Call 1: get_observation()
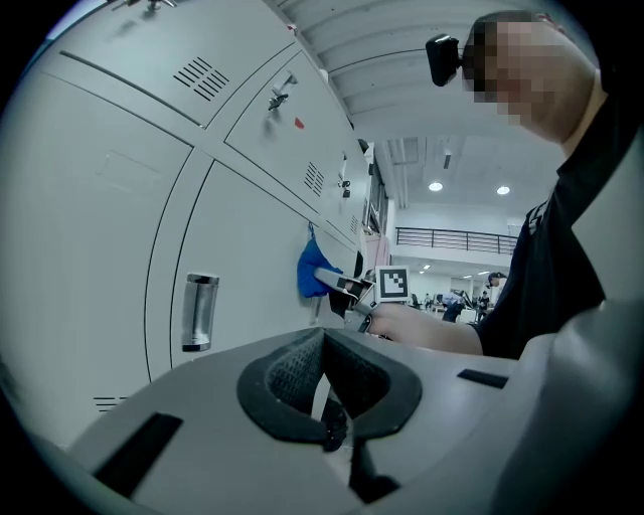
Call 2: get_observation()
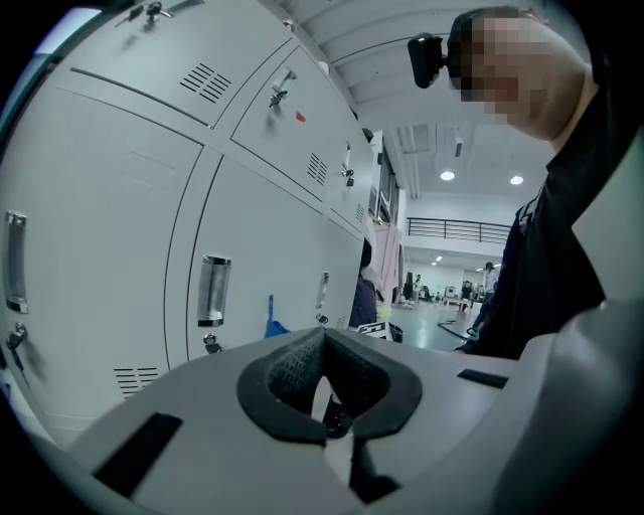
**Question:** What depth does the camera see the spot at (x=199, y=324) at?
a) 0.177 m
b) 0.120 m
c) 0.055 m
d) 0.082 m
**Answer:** a

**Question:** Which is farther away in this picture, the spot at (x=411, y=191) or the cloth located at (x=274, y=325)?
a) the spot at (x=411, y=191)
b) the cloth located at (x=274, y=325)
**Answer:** a

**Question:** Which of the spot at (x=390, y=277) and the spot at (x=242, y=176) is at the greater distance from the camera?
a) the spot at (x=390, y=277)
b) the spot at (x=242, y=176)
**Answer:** a

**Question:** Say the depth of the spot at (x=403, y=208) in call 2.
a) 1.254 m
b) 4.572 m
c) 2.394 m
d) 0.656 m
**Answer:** b

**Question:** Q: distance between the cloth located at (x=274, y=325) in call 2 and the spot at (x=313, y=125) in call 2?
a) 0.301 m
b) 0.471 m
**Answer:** b

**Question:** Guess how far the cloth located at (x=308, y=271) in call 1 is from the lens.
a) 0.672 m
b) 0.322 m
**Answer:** b

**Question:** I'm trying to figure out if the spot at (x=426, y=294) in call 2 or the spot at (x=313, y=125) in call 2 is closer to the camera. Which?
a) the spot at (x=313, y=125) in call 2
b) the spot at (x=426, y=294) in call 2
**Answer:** a

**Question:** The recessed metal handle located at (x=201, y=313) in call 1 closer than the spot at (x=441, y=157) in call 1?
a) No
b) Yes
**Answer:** b

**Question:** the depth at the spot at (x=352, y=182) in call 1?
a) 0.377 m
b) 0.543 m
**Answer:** b

